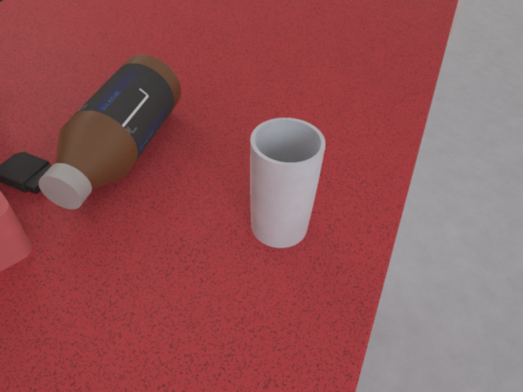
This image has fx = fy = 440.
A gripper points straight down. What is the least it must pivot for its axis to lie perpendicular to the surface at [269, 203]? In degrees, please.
89 degrees.
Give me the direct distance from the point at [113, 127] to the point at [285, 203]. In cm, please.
13.4 cm.
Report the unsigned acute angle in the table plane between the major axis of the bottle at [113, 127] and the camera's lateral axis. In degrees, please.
75 degrees.
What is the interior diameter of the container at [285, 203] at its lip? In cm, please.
3.9 cm.
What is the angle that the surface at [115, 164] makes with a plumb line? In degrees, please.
5 degrees.
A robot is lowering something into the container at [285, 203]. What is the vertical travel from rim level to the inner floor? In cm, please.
6.9 cm.
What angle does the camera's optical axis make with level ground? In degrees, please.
46 degrees.
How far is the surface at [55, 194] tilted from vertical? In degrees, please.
0 degrees.
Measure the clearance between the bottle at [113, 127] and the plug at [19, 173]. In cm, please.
1.1 cm.
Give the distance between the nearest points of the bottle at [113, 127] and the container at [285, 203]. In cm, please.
9.3 cm.
